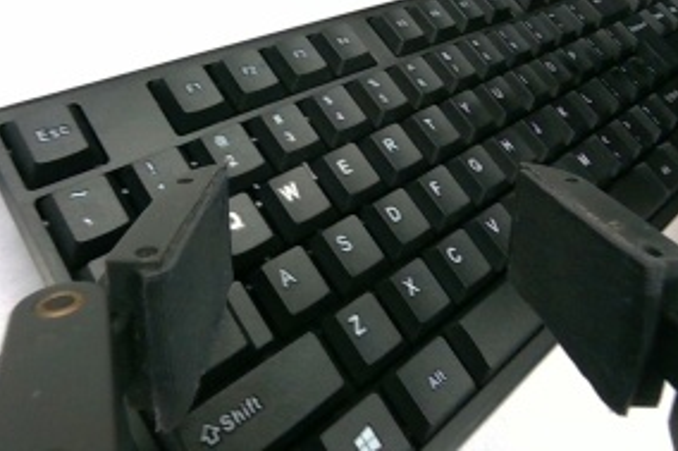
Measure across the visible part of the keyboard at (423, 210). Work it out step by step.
Physical span ≈ 13.9 cm
Endpoints: (368, 7), (480, 420)
Apparent span = √((480 − 368)² + (420 − 7)²) = 428 px
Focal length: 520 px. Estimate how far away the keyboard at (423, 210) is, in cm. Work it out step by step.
Distance from the camera = focal length × physical span ÷ apparent span = 520 × 13.9 ÷ 428 = 16.9 cm
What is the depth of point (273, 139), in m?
0.145
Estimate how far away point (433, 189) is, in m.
0.156
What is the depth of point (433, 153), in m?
0.165
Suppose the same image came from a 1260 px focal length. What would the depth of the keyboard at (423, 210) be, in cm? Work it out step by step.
Distance from the camera = focal length × physical span ÷ apparent span = 1260 × 13.9 ÷ 428 = 40.9 cm
